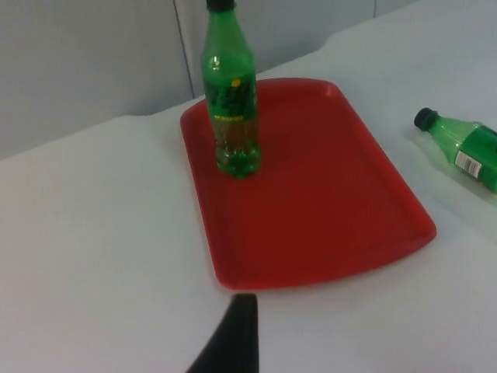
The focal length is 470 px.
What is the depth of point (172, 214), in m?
0.606
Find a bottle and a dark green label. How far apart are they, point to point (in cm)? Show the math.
Bottle: pixel (228, 62), depth: about 52.5 cm
Dark green label: pixel (231, 102), depth: about 55.0 cm
Difference in the image plane: about 3.9 cm
Depth difference = 55.0 - 52.5 = 2.5 cm
Straight-line distance = sqrt(difference in the image plane^2 + depth difference^2) = sqrt(3.9^2 + 2.5^2) = 4.6 cm
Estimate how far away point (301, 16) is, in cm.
85.3
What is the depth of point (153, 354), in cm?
47.3
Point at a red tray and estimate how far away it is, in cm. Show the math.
Pixel: (327, 211)
Opposite edges: (199, 203), (388, 158)
Size in pixels = sqrt((388 - 199)^2 + (203 - 158)^2) = 194 px
Real size: about 25.6 cm
Distance = focal length * real size / size in pixels = 470 * 25.6 / 194 = 62.0 cm
